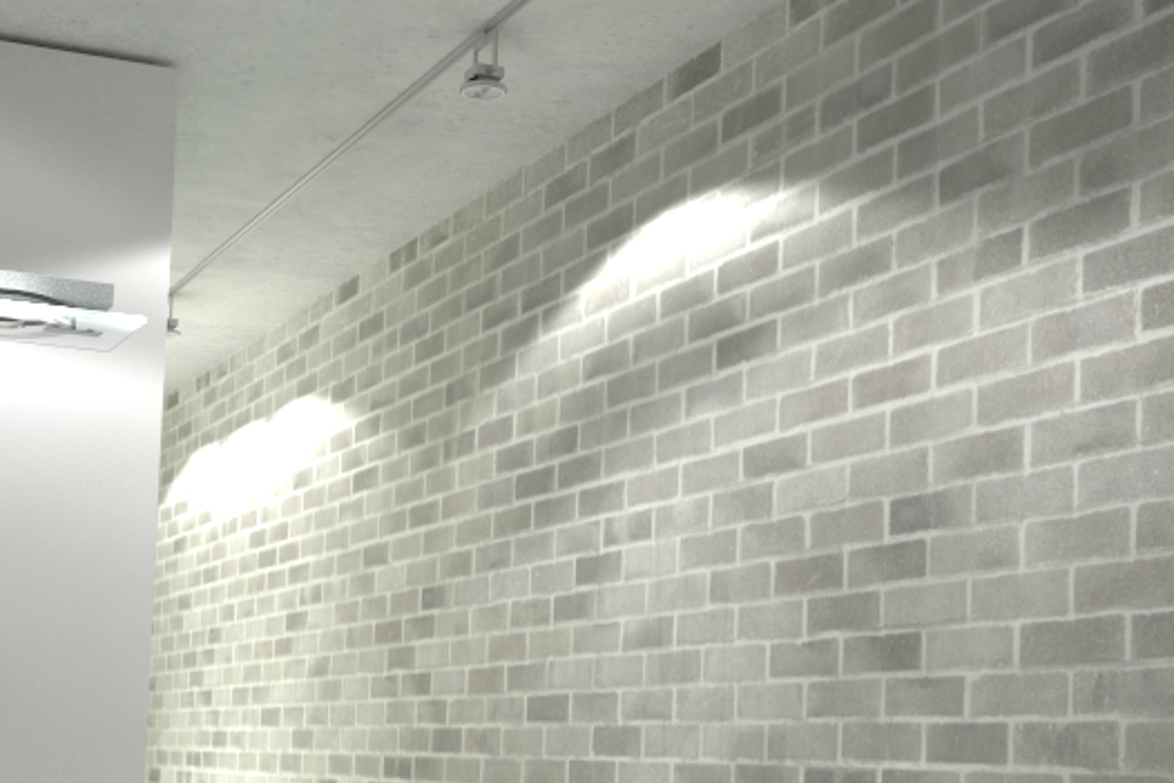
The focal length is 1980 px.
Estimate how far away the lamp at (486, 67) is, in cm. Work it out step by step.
Endpoints: (487, 29), (495, 99)
Physical size ~ 16.1 cm
Size in the image = sqrt((495 - 487)**2 + (99 - 29)**2) = 70 px
Depth = focal length * physical size / size in the image = 1980 * 16.1 / 70 = 455.4 cm
